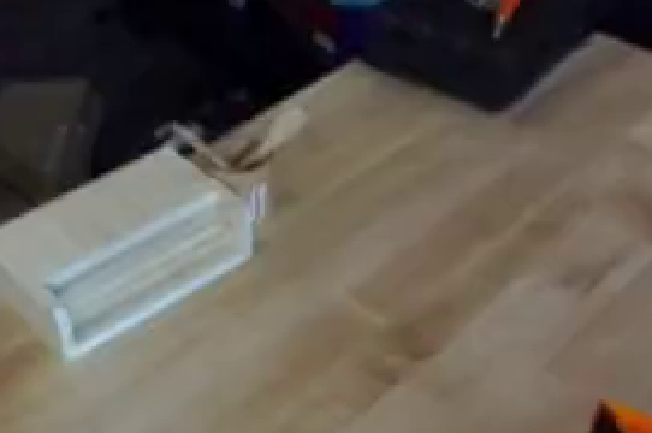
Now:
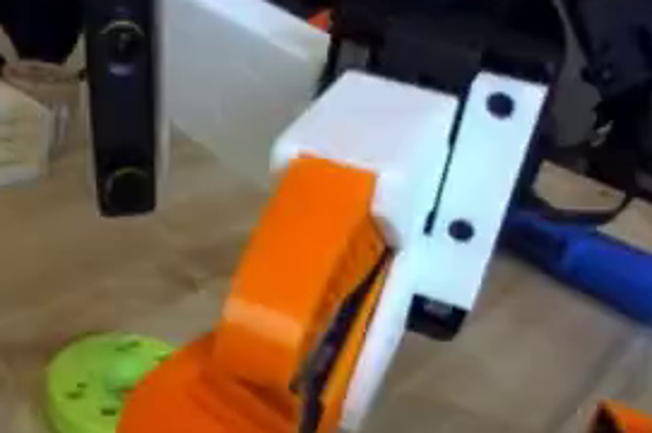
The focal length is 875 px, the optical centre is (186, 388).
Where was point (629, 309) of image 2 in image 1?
out of view
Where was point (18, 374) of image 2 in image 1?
out of view
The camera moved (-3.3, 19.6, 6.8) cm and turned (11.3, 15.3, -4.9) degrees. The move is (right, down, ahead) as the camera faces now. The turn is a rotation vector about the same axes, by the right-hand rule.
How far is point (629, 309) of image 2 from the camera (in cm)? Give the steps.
Same point in image 1: out of view, so can't triangulate
Estimated depth ≈ 67.0 cm
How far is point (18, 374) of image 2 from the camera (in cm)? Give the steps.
Same point in image 1: out of view, so can't triangulate
Estimated depth ≈ 47.4 cm
